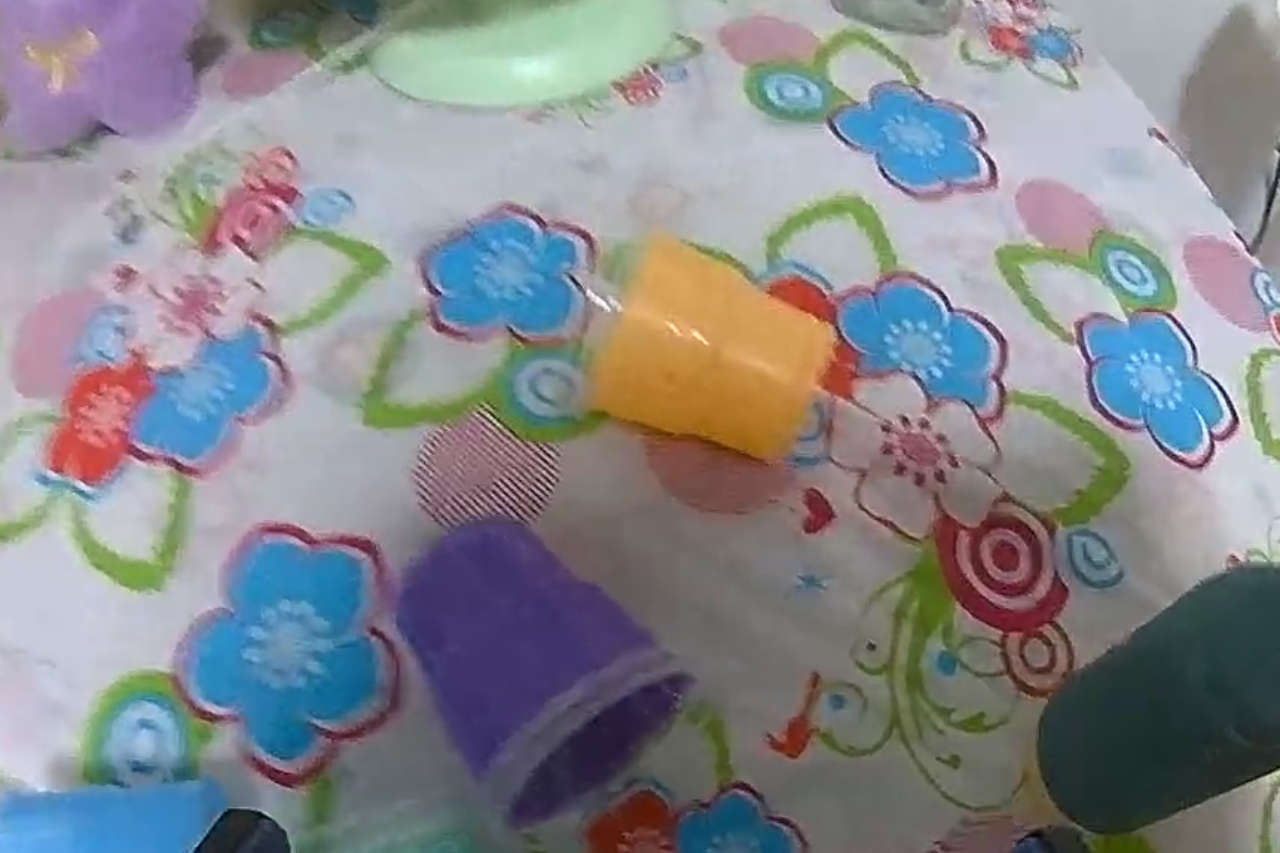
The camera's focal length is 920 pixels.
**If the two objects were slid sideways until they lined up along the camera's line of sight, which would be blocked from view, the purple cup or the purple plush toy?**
The purple plush toy

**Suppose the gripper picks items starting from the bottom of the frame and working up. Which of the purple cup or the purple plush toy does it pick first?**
The purple cup

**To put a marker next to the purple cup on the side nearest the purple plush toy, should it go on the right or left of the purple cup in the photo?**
Left

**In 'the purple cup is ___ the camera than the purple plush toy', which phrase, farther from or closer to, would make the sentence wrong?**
Farther from

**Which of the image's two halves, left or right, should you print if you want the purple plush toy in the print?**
Left

